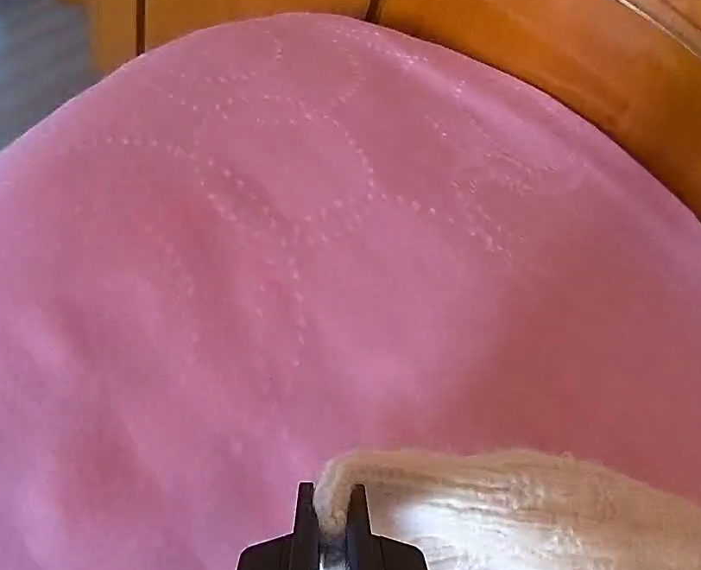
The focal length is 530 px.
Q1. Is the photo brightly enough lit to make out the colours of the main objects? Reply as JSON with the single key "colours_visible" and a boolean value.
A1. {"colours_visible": true}

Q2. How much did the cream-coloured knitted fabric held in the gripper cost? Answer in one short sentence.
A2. The photo can't show what the fabric cost.

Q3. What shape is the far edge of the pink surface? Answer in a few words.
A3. Curved, like an arc

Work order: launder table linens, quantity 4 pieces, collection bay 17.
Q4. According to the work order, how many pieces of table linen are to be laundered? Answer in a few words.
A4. 4 pieces

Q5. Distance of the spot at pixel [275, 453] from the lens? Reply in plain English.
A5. 0.186 metres, roughly.

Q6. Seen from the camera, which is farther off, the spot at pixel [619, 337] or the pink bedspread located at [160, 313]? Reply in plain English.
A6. The more distant is the spot at pixel [619, 337].

